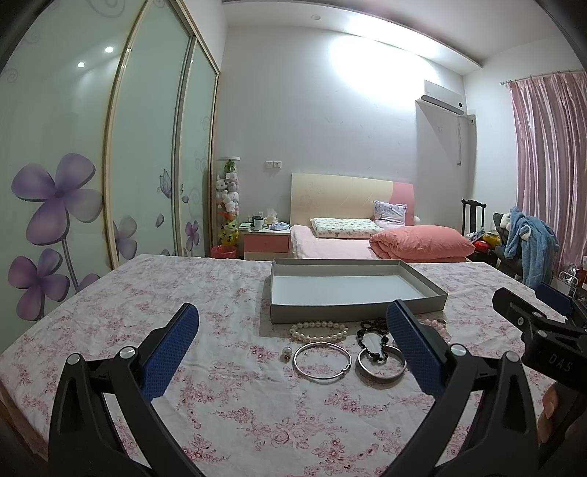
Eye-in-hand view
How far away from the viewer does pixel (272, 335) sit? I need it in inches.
It's 11.9 in away.
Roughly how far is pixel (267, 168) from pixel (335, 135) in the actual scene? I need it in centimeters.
They're about 84.9 cm apart.
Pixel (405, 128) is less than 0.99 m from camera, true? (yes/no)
No
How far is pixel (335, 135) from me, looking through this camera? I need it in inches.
91.6 in from the camera.
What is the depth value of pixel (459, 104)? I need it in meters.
Looks like 2.114 m.
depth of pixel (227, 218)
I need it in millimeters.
Depth: 2279 mm.
